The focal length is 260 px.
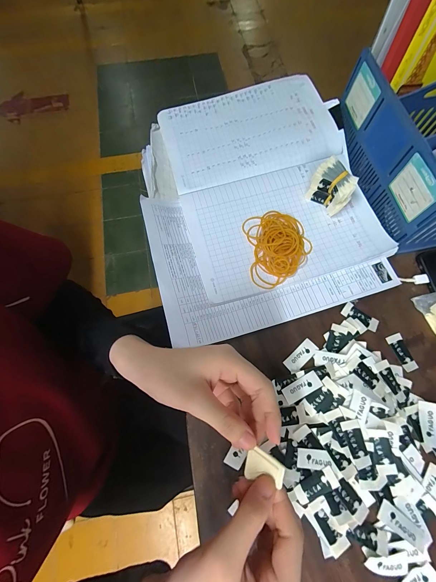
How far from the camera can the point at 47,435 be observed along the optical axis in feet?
0.802

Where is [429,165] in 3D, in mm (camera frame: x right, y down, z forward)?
(226, -134, 275)

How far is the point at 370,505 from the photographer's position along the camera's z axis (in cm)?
26.9

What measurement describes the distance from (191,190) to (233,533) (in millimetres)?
364

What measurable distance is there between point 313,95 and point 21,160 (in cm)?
149.0

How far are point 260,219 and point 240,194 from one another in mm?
47

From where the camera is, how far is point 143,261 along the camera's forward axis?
1.124 metres

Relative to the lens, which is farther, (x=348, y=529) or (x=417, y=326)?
(x=417, y=326)

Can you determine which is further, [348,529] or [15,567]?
[348,529]

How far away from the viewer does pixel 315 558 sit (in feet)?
0.845

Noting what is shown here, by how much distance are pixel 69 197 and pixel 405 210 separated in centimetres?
133.0

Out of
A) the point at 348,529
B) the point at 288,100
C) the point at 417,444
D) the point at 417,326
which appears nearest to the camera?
the point at 348,529

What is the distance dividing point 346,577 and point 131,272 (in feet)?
3.509

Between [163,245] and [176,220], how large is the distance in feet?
0.157

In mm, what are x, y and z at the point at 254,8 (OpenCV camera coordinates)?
(211, -1639, 1489)

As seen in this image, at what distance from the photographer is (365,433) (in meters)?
0.287

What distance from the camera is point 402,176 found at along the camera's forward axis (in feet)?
1.014

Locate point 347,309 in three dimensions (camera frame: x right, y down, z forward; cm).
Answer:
(17.3, 2.5, 34.3)

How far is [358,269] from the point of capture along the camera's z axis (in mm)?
334

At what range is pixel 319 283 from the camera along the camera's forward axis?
13.20 inches

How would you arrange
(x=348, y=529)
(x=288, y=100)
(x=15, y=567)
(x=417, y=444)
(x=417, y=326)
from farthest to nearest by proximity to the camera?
(x=288, y=100) → (x=417, y=326) → (x=417, y=444) → (x=348, y=529) → (x=15, y=567)

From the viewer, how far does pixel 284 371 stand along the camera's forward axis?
0.316 meters
